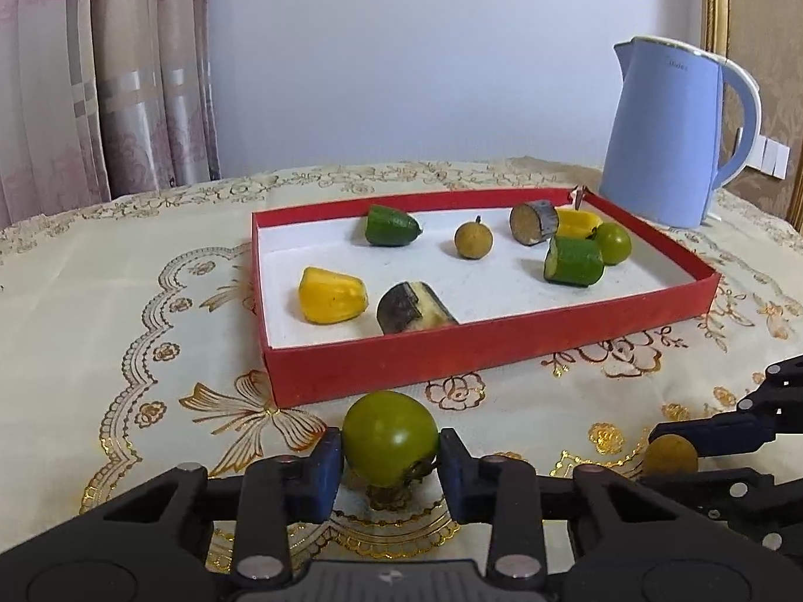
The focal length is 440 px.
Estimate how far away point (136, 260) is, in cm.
33.5
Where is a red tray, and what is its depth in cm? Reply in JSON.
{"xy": [511, 347], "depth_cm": 22.1}
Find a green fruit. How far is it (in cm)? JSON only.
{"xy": [389, 438], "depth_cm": 14.1}
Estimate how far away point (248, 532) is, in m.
0.071
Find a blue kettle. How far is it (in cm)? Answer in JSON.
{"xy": [670, 138], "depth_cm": 40.4}
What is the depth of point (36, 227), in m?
0.422
